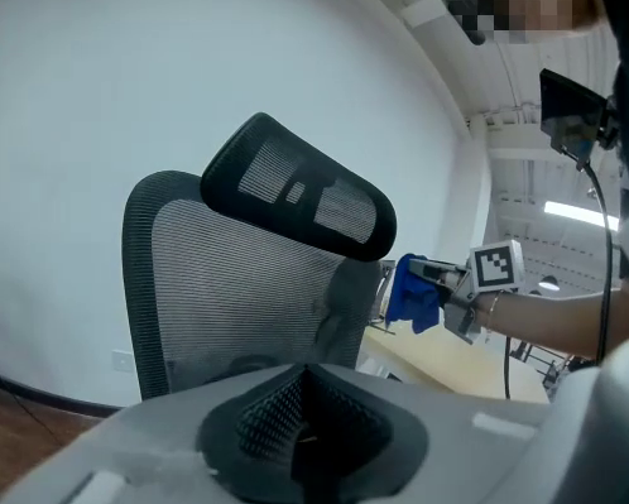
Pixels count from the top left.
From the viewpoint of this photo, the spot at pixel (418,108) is 106.3 centimeters away.
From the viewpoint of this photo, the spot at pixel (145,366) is 16.2 centimeters away.
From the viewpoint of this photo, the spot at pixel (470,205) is 158.5 centimeters away.
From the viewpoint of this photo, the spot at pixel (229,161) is 19.5 centimeters away.
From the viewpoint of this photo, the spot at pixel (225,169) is 19.8 centimeters away.
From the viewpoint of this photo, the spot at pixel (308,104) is 68.8 centimeters away.
